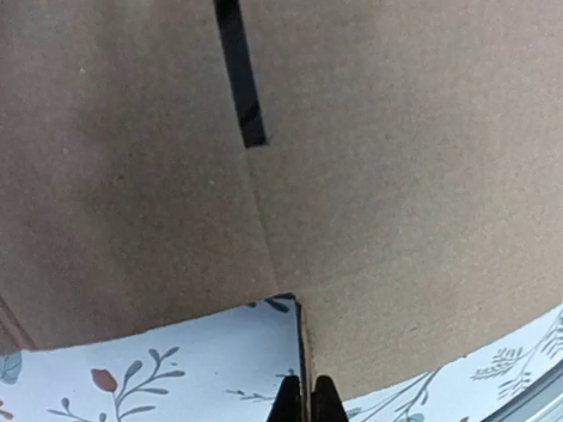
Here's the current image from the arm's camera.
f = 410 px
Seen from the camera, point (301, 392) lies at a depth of 8.7 centimetres.
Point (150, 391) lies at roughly 11.4 centimetres from the camera.
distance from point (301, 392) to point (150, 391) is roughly 5.5 centimetres
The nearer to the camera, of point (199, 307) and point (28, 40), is point (28, 40).
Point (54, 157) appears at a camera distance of 7.3 centimetres.
